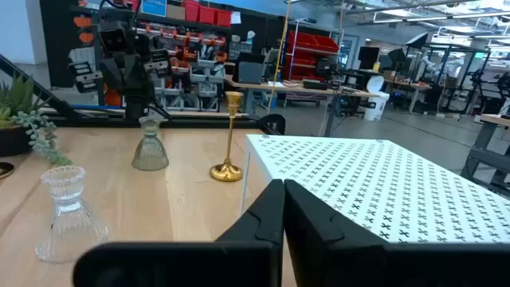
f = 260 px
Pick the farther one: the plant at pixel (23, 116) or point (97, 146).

point (97, 146)

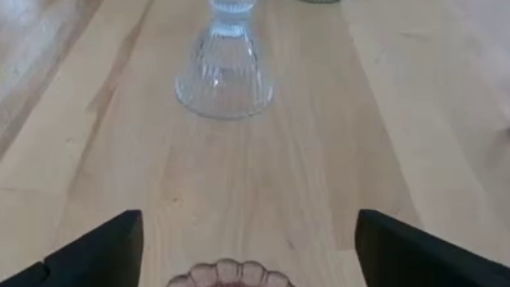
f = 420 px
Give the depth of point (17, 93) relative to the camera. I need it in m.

0.27

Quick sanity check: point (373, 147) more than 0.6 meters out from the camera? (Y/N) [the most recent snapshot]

N.

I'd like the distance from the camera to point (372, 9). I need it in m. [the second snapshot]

0.45

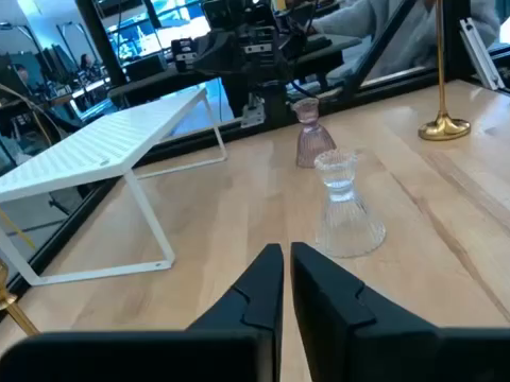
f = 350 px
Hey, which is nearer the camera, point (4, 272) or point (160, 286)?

point (4, 272)

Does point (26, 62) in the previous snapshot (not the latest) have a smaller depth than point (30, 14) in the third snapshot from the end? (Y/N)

Y.

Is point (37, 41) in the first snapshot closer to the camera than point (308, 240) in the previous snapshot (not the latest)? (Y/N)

N.

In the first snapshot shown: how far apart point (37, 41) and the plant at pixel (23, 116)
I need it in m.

4.59

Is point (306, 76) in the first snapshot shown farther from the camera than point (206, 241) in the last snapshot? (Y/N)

Y.

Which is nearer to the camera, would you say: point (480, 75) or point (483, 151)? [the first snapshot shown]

point (483, 151)

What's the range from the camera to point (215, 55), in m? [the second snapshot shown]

0.28

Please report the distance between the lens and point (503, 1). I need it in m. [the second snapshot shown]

0.50

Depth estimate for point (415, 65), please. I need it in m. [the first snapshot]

4.94

